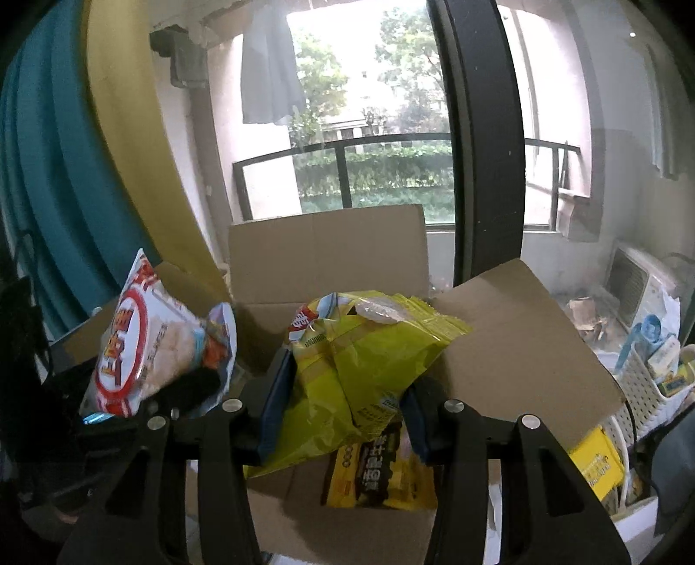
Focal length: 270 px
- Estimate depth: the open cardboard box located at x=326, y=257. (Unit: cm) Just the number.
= 32.8
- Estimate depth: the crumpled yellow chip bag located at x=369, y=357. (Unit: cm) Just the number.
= 9.3
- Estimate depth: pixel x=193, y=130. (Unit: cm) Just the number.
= 138.9
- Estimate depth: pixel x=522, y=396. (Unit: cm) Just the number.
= 13.8
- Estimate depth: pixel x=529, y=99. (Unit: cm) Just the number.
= 123.2
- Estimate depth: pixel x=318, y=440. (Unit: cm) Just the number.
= 9.3
